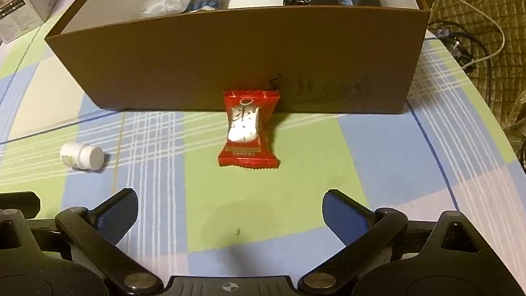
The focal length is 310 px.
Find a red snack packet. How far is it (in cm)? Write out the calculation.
Pixel: (249, 110)
Edges: (248, 90), (248, 167)
Apparent size = 167 - 90 = 77 px
Physical size ≈ 6.7 cm
Depth = focal length · physical size / apparent size = 310 · 6.7 / 77 = 27.0 cm
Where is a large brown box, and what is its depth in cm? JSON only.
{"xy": [329, 58], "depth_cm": 21.8}
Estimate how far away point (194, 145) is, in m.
0.291
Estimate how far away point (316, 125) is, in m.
0.270
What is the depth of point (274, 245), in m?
0.216
